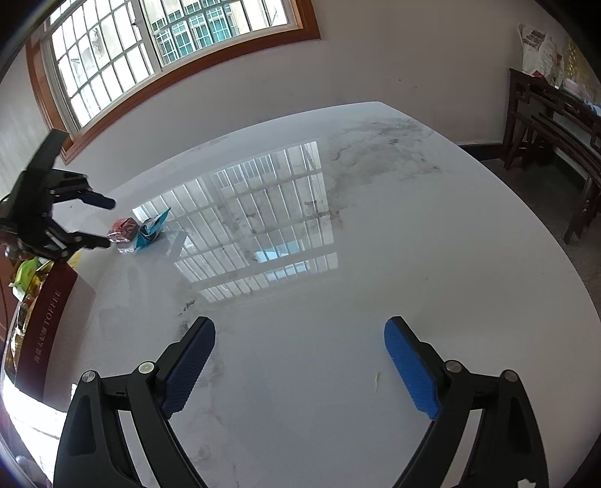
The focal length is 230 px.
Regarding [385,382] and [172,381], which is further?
[385,382]

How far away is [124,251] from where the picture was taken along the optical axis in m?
0.246

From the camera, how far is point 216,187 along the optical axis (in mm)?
283

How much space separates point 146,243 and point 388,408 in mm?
284

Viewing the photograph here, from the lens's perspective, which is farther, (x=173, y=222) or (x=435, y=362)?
(x=173, y=222)

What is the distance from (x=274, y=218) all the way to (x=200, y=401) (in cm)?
16.1

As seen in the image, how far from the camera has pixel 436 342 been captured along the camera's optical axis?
0.106 metres

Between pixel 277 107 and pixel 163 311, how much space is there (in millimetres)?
1053

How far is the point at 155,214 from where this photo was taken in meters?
0.286

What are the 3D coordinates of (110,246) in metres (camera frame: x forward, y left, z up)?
(0.269, 0.291, 0.012)

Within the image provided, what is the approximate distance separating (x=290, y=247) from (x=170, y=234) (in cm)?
15.5

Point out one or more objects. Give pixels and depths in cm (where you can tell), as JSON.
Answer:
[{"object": "pink packet", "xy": [124, 229], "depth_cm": 24.6}, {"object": "window", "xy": [169, 45]}, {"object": "dark wooden bench", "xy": [552, 124]}, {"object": "dark red box", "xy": [44, 326]}]

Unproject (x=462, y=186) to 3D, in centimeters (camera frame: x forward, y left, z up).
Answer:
(18.6, -16.7, 7.0)

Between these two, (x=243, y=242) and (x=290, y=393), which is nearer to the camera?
(x=290, y=393)

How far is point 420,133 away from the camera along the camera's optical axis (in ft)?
0.918

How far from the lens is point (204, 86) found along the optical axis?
768 millimetres

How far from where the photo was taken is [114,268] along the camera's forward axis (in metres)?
0.227

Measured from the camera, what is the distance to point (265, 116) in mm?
940
